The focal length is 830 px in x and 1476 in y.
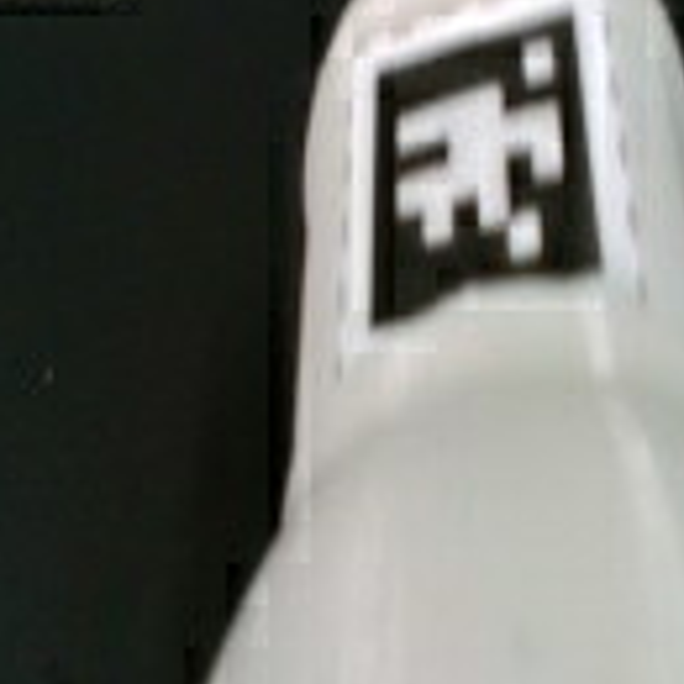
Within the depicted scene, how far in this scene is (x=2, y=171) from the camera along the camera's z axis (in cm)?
13.7

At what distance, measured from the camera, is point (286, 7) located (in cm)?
14.2

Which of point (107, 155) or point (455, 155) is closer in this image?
point (455, 155)

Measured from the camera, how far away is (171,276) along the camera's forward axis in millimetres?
127

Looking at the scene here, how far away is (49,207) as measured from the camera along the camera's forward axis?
13.4 centimetres

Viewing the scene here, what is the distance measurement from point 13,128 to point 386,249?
0.09m

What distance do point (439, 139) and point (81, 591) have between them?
6.3 centimetres

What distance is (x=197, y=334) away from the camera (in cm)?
12.4

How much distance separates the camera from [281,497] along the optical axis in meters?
0.12

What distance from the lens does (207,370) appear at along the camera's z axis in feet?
0.40

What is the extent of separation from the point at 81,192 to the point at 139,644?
4.5cm

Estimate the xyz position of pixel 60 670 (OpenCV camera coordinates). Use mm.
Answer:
(-36, 24, 110)

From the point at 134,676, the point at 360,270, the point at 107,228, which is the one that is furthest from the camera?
the point at 107,228

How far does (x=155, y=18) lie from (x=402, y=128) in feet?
0.25

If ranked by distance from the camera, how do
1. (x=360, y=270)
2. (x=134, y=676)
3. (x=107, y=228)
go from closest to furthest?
(x=360, y=270)
(x=134, y=676)
(x=107, y=228)

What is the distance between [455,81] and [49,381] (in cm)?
7.0

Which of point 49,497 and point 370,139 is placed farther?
point 49,497

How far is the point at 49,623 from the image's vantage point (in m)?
0.11

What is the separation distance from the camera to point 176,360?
12.3 centimetres

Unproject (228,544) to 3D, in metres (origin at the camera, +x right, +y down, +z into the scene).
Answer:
(-0.015, 0.015, 0.113)

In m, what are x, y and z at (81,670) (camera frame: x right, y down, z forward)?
(-0.033, 0.024, 0.110)
